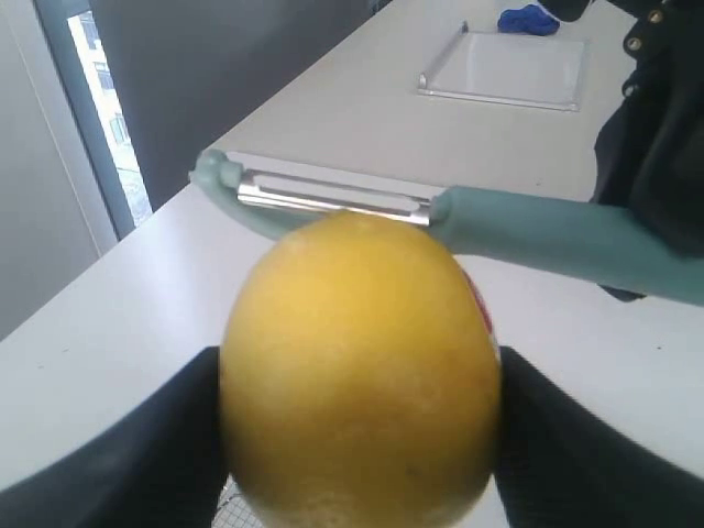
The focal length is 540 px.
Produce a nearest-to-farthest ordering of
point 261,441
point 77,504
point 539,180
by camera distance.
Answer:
point 77,504 → point 261,441 → point 539,180

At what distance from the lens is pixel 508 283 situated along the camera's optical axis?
59.5 centimetres

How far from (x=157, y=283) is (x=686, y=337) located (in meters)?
0.536

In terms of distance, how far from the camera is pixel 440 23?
4.555 ft

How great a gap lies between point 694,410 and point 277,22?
4.141 ft

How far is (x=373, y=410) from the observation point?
88mm

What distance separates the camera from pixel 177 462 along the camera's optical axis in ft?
0.275

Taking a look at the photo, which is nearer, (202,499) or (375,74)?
(202,499)

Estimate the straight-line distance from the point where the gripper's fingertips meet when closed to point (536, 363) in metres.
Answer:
0.429

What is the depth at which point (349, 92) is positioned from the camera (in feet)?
3.405

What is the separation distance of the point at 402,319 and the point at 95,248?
1.199 m

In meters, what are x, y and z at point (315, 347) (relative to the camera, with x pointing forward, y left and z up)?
(0.091, 0.006, -0.018)

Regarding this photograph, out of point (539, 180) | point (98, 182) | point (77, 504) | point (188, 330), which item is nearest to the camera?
point (77, 504)

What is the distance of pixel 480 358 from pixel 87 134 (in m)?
1.097

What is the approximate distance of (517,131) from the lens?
871 millimetres

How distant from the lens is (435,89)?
1.020m

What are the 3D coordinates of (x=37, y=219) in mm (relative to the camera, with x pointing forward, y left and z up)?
(1046, 597, 39)

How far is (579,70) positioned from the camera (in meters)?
1.096

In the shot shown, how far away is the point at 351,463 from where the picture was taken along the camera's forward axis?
88 millimetres

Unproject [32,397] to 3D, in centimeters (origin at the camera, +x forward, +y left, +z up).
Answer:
(46.6, 27.0, -13.4)

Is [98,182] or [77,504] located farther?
[98,182]

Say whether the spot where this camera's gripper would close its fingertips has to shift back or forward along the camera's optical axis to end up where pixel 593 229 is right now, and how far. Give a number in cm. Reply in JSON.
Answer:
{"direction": "forward", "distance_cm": 5.1}

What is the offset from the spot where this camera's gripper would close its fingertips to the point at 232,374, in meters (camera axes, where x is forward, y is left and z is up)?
(-0.021, 0.023, 0.007)

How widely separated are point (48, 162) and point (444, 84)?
77.0 centimetres

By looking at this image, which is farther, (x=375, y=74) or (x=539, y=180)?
(x=375, y=74)

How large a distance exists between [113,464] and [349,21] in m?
1.809

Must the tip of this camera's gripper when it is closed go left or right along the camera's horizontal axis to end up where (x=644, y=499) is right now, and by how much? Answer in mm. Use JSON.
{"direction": "right", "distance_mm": 33}
